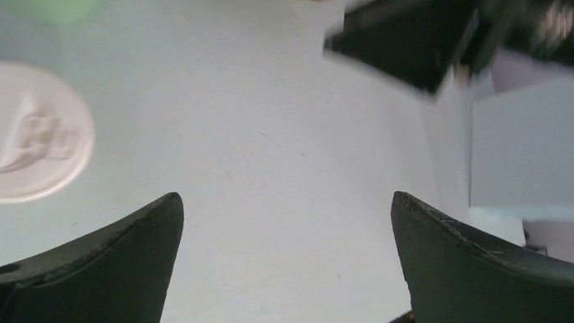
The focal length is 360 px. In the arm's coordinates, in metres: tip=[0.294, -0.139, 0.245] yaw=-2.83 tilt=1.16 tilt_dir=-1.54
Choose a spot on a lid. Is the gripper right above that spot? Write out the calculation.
Lid: pixel (13, 116)
Where the gripper would land: (157, 217)
Error right in the picture ≈ -0.111 m
Error up in the picture ≈ 0.055 m
Picture right, in the arm's axes = (cos(yaw), sin(yaw)) = (cos(-2.83), sin(-2.83)) = (-0.952, -0.307)
Picture up, in the arm's axes = (-sin(yaw), cos(yaw)) = (0.307, -0.952)
Move = error right × picture right + error up × picture up = -0.111 × (-0.952, -0.307) + 0.055 × (0.307, -0.952) = (0.123, -0.018) m
New position = tip + move = (0.294, -0.139) + (0.123, -0.018) = (0.417, -0.157) m
Length of the move = √(0.123² + (-0.018)²) = 0.124 m
Lined up (within 0.02 m)? 0.124 ≥ 0.02, so no
